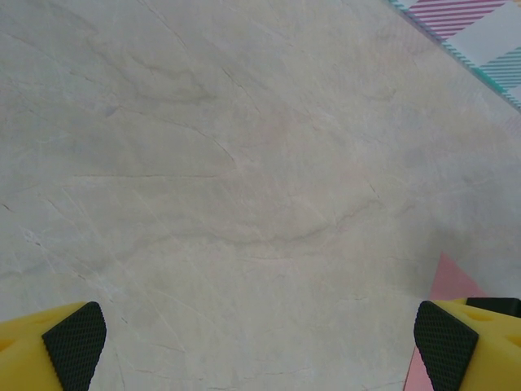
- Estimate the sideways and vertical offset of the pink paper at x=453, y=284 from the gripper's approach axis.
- right: 23.6 cm, then down: 18.9 cm
